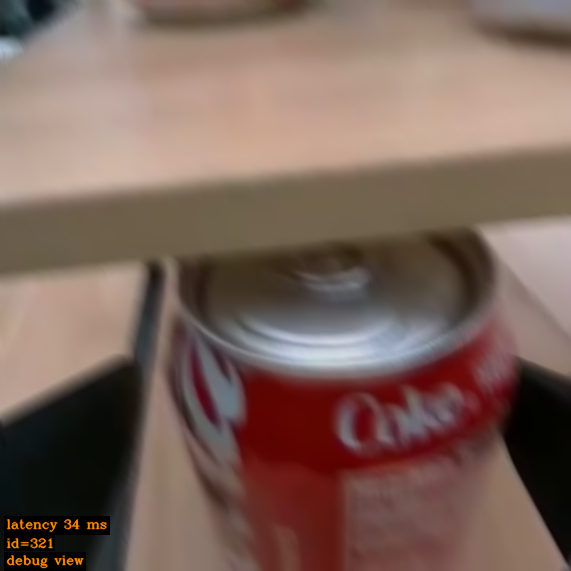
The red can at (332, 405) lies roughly 3.5 centimetres from the fingertips.
